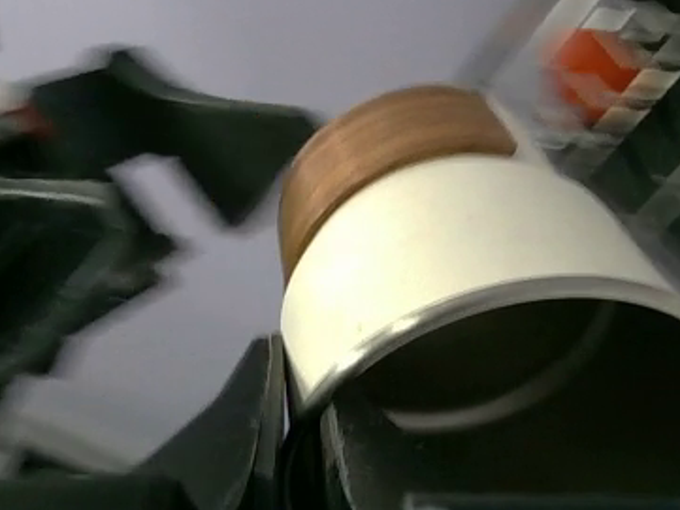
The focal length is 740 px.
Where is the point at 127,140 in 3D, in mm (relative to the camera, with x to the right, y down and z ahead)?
(-89, -48, 305)

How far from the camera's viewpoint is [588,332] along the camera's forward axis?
15.4cm

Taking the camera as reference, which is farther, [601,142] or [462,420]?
[601,142]

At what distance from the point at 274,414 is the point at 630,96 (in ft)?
1.626

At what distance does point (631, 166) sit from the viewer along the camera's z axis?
1.634ft

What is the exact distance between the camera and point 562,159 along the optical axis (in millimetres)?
573

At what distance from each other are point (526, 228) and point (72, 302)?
0.154m

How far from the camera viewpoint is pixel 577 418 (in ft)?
0.505

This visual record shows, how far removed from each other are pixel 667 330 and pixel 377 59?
1.827ft

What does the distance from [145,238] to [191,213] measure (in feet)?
1.346

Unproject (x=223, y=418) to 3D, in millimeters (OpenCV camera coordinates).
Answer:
(-16, 22, 99)

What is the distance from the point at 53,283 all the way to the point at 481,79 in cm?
53.5

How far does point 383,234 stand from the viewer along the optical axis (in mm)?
116

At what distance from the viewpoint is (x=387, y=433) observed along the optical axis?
9.5 centimetres

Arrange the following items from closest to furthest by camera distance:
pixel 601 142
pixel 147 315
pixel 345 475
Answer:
pixel 345 475, pixel 601 142, pixel 147 315

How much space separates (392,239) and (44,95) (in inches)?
8.76

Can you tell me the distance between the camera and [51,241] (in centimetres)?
20.9

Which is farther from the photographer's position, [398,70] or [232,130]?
[398,70]

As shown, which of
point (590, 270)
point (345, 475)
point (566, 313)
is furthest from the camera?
point (566, 313)

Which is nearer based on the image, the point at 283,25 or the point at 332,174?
the point at 332,174

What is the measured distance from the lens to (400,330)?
0.100 m

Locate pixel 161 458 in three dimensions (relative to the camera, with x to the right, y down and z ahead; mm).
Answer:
(-21, 24, 86)

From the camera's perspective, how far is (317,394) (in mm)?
104
